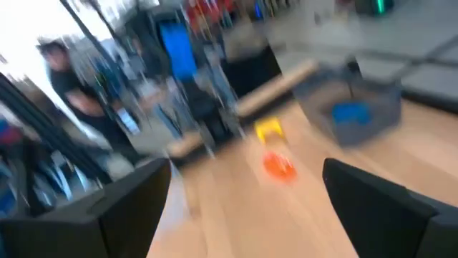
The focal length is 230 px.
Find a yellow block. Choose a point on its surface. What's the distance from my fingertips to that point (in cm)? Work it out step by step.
Where the fingertips would meet: pixel (251, 166), depth ≈ 10.9 cm
Yellow block: pixel (268, 126), depth ≈ 59.8 cm
Forward = object depth − fingertip depth = 59.8 − 10.9 = 48.9 cm
Right of the fingertips ≈ 9.1 cm
Down from the fingertips ≈ -2.0 cm
Distance = √(forward² + right² + down²) = √(48.9² + 9.1² + (-2.0)²) = 49.8 cm
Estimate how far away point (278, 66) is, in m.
2.791
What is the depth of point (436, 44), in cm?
203.0
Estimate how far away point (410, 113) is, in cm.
43.0
